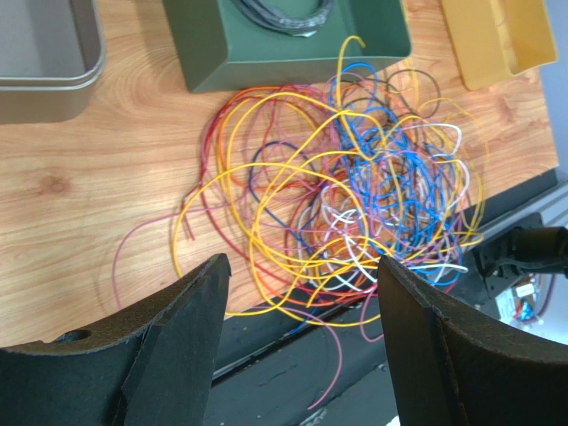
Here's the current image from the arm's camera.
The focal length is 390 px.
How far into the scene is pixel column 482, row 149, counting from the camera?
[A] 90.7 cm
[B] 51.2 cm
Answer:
[B]
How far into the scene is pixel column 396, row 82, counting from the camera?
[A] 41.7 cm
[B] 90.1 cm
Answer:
[A]
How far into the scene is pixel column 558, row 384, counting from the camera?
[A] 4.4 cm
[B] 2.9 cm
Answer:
[A]
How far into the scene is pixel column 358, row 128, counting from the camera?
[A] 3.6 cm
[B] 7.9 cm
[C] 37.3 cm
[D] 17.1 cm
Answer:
[C]
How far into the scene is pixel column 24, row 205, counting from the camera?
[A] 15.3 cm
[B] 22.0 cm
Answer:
[B]
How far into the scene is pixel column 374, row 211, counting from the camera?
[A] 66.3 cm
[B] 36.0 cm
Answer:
[B]
